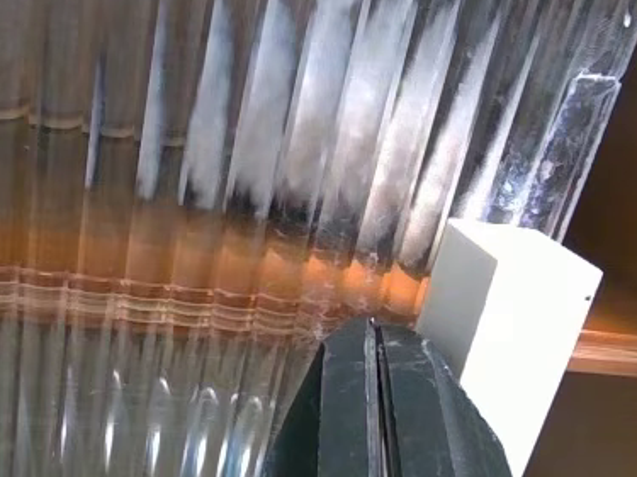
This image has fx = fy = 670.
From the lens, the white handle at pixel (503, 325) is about 10.0 cm away.
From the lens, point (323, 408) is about 8.3 cm away.
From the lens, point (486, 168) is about 13.9 cm away.
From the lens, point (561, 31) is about 12.8 cm away.
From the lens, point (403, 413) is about 8.6 cm away.
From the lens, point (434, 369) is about 9.7 cm away.
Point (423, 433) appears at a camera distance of 8.1 cm.
